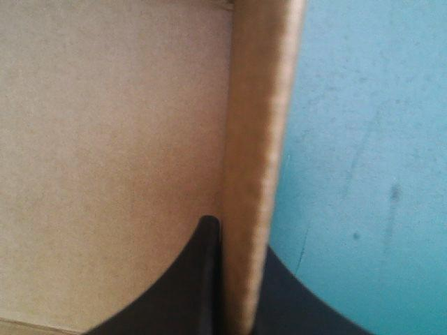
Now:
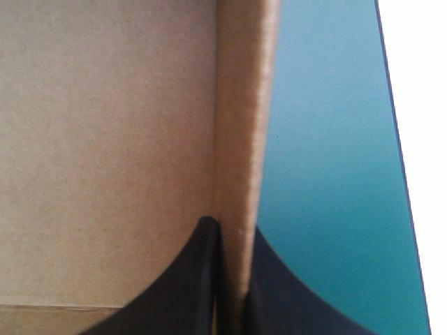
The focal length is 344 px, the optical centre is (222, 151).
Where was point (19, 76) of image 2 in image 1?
out of view
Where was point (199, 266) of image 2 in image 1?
on the gripper
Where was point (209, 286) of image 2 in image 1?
on the gripper
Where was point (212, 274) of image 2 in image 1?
on the gripper
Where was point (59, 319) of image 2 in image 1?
out of view
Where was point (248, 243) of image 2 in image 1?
on the gripper
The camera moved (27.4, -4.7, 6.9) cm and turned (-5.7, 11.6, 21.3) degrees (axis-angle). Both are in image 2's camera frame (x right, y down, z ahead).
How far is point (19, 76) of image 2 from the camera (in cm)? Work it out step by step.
Same point in image 1: out of view, so can't triangulate
Depth by eye ≈ 17.4 cm
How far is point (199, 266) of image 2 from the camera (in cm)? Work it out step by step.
Same point in image 1: it moves with the camera, so can't triangulate
Depth by eye ≈ 8.5 cm
